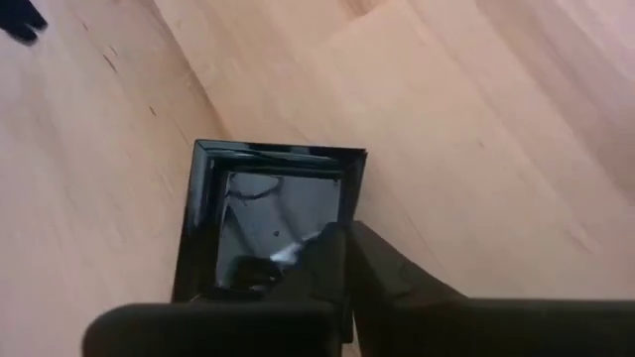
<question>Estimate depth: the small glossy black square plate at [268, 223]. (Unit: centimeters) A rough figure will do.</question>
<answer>12 cm.</answer>
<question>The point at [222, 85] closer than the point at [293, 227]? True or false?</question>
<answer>False.</answer>
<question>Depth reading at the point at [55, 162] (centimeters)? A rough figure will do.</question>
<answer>14 cm.</answer>
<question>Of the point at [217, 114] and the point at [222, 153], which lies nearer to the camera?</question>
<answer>The point at [222, 153].</answer>
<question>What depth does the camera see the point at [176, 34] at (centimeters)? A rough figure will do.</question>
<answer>14 cm.</answer>
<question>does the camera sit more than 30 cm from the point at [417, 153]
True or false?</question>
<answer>False.</answer>
